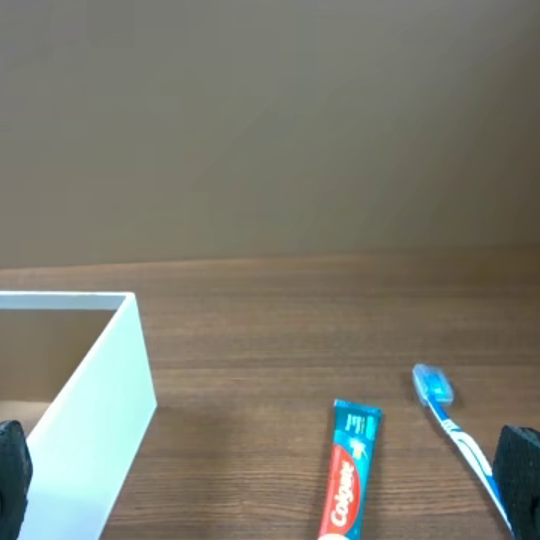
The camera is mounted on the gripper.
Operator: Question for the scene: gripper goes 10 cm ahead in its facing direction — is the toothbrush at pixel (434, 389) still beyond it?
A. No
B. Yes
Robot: B
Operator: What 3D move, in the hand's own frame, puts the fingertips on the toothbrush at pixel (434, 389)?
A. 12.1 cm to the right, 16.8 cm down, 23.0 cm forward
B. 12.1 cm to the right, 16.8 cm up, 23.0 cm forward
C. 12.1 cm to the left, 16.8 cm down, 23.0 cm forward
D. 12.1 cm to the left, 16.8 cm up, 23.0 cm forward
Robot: A
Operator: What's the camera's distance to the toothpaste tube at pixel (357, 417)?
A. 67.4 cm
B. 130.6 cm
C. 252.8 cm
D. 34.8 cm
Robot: D
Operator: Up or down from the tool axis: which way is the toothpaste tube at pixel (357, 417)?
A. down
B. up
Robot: A
